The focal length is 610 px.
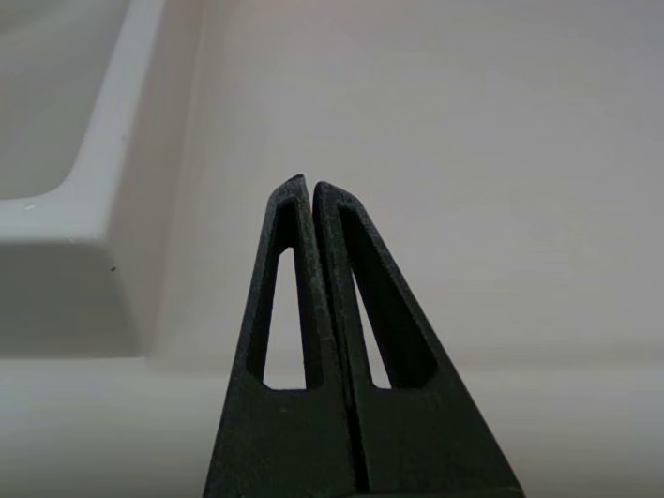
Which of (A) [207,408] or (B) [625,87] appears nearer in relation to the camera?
(A) [207,408]

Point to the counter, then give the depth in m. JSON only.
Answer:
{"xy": [512, 120], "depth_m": 0.294}

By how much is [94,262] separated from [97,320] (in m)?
0.025

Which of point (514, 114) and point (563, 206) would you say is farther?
point (514, 114)

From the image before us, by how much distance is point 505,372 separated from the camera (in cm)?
19.8

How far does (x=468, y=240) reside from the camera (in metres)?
0.244

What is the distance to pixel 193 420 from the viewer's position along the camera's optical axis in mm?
179

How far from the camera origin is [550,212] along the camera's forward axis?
0.257 m

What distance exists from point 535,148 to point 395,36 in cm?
10.9

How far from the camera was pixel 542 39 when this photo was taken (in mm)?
343

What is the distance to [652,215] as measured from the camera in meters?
0.259

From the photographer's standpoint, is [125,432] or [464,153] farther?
[464,153]

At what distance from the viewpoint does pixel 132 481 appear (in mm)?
169

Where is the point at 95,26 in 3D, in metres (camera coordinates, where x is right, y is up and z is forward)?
(-0.154, 0.145, 0.375)

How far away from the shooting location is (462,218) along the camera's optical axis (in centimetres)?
25.2

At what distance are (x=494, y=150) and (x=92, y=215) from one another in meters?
0.186

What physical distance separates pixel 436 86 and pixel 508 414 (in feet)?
0.585

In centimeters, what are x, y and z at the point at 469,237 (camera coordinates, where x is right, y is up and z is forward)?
(5.4, 0.5, 24.6)
